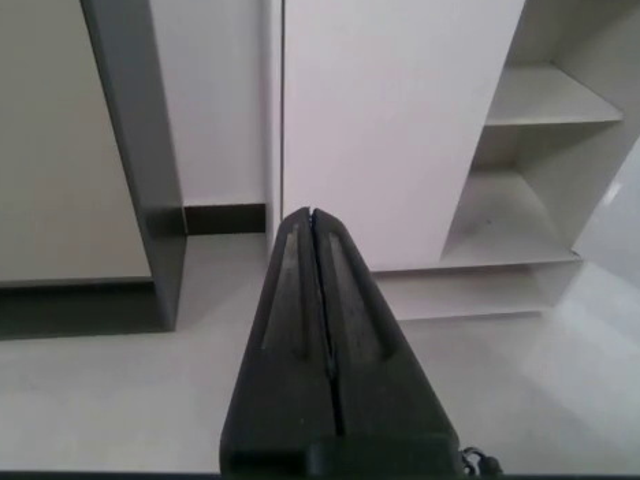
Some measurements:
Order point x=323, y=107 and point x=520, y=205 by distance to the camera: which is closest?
The closer one is point x=323, y=107.
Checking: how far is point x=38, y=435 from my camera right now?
Looks like 54.3 cm.
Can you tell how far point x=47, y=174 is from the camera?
Roughly 46.6 cm from the viewpoint.
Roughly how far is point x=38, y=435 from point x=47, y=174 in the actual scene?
Around 34.3 cm.
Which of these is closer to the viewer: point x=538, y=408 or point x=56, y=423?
Going with point x=56, y=423.
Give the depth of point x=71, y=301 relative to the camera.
Roughly 66.1 cm.
